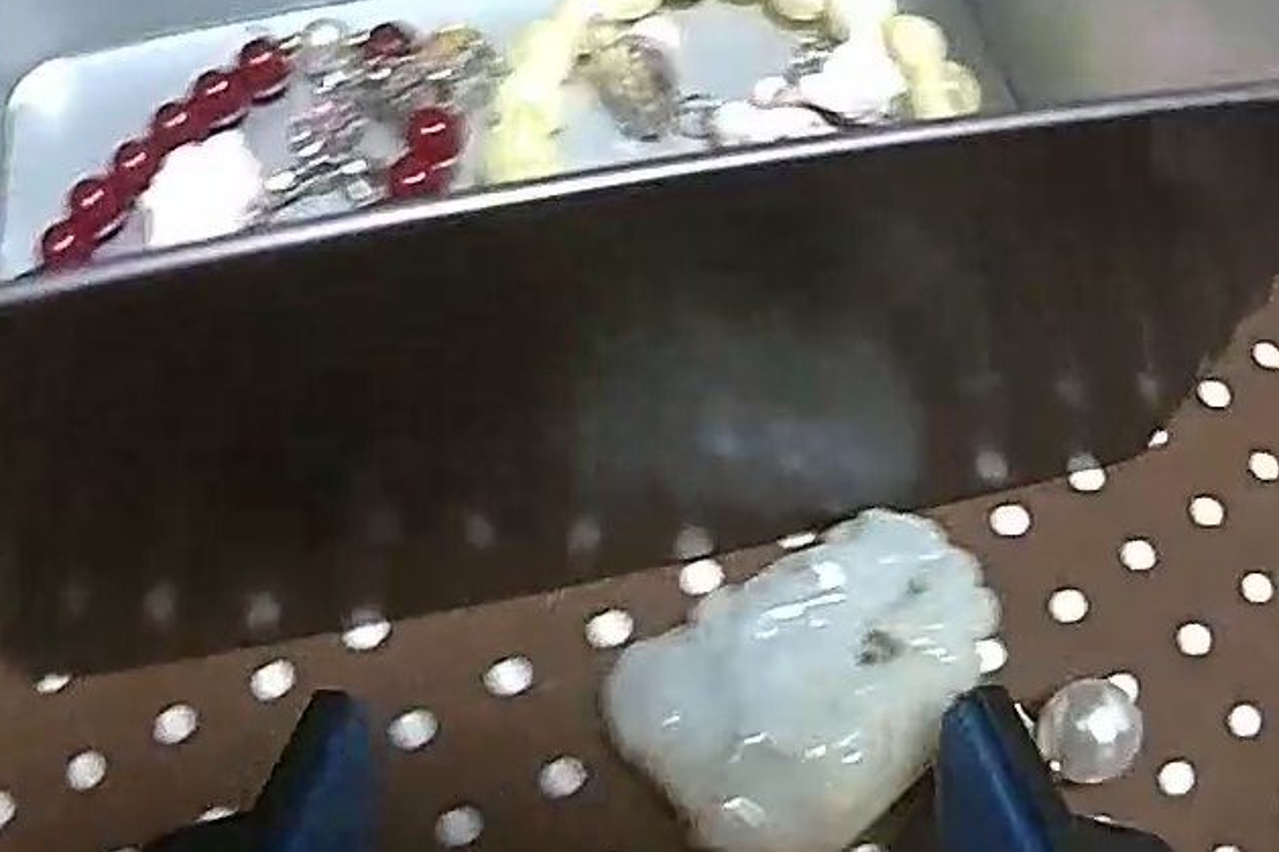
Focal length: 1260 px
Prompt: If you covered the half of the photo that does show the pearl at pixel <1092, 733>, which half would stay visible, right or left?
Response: left

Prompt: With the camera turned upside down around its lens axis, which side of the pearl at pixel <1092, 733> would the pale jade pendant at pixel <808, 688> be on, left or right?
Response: right

